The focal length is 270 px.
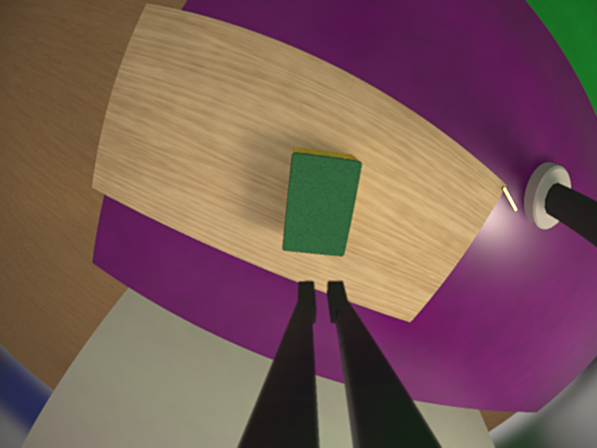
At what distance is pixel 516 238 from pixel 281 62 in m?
0.37

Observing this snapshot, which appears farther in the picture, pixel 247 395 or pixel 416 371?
pixel 247 395

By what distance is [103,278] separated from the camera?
127.9 cm

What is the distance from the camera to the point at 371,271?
302 millimetres

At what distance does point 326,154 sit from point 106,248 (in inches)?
12.00

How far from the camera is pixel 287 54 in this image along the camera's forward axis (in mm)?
212

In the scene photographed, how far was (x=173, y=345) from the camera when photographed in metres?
0.55

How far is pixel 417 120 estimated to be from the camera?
234 millimetres

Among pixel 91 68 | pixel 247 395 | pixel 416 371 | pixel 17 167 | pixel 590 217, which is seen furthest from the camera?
pixel 17 167

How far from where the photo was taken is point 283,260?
29.7cm

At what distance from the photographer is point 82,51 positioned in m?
0.79

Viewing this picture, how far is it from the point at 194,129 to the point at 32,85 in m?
1.62

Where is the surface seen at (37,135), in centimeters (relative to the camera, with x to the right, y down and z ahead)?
(-144.3, -48.9, 92.8)

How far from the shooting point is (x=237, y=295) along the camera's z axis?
1.048 feet

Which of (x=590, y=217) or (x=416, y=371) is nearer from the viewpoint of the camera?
(x=590, y=217)

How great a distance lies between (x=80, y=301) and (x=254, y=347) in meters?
1.80

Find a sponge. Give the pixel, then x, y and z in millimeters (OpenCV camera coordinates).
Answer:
(320, 202), at (19, -19, 227)

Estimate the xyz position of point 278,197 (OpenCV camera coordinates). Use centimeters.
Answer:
(-2.0, -2.7, 26.7)
